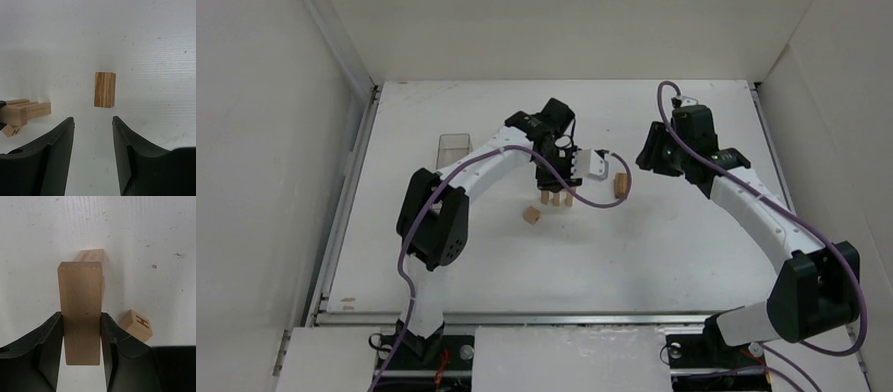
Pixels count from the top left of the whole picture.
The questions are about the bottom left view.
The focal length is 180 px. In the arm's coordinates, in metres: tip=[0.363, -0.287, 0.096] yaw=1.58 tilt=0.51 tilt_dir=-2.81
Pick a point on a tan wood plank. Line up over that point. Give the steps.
Tan wood plank: pixel (80, 308)
Going straight down, the gripper lands at: (81, 316)
Gap right in the image ≈ 0.003 m
Gap up in the image ≈ 0.015 m
Image right, in the arm's axes = (cos(yaw), sin(yaw)) = (cos(1.58), sin(1.58)) = (-0.009, 1.000)
Image up, in the arm's axes = (-sin(yaw), cos(yaw)) = (-1.000, -0.009)
Move = gap right * image right + gap up * image up = 0.003 * (-0.009, 1.000) + 0.015 * (-1.000, -0.009) = (-0.015, 0.003) m
New position = tip + move = (0.363, -0.287) + (-0.015, 0.003) = (0.348, -0.284) m
Distance to move = sqrt((-0.015)^2 + 0.003^2) = 0.015 m
Lined up before moving (within 0.02 m)? 0.015 < 0.02, so yes
